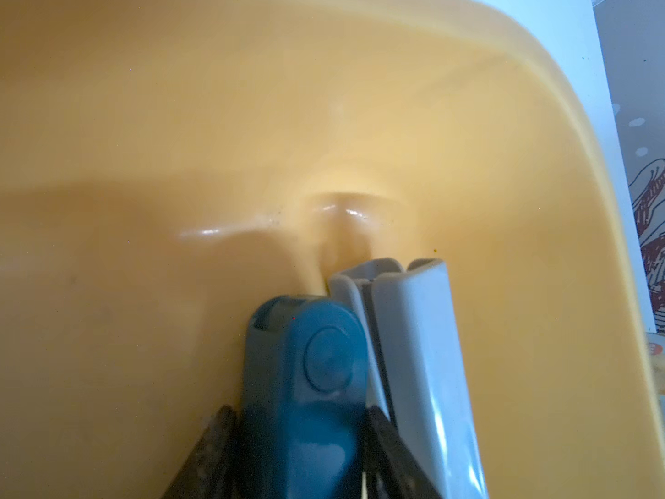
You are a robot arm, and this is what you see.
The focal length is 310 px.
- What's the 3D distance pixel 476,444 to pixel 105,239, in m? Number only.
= 0.125
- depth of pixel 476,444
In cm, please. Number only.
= 10.6
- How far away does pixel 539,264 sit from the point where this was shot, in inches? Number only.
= 3.9
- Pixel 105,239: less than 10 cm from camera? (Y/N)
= Y
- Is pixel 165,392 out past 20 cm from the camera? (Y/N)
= N
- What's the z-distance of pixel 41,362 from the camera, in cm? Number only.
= 6.5
